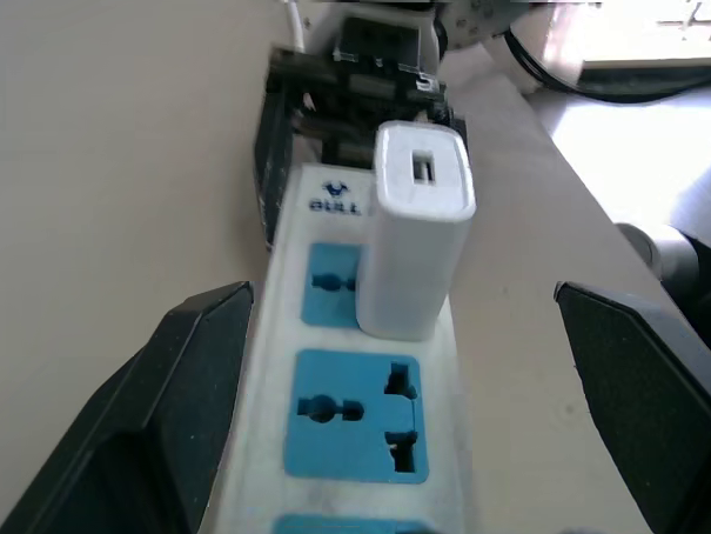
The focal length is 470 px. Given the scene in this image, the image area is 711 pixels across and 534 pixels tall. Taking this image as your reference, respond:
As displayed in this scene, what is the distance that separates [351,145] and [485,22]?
120 millimetres

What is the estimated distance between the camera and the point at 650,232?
33.9 cm

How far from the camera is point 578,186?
0.775 ft

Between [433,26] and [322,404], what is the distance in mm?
166

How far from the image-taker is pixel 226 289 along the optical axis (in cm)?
9.6

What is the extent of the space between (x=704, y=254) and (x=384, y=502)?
33.4 cm

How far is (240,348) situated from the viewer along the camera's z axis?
0.321 ft

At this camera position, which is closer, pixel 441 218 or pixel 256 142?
pixel 441 218

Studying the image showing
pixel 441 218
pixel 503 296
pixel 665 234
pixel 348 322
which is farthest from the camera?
pixel 665 234

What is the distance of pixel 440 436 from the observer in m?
0.113

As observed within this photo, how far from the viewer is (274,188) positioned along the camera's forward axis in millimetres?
182

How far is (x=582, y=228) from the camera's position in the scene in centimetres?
21.5

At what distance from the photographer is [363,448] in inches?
4.30

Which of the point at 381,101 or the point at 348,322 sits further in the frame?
the point at 381,101

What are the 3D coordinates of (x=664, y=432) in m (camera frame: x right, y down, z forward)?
(0.046, 0.025, 0.068)

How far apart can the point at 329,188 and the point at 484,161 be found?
0.373 feet

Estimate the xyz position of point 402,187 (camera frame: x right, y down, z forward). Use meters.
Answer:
(0.011, -0.018, 0.105)

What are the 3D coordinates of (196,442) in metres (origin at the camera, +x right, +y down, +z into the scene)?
(-0.024, 0.027, 0.071)

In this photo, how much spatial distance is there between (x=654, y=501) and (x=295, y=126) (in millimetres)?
181

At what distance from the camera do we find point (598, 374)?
0.284ft

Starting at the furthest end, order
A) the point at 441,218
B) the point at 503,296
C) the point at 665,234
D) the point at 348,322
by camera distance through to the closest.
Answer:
the point at 665,234 > the point at 503,296 > the point at 348,322 > the point at 441,218

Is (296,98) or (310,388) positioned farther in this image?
(296,98)

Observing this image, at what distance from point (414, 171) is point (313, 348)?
54 mm
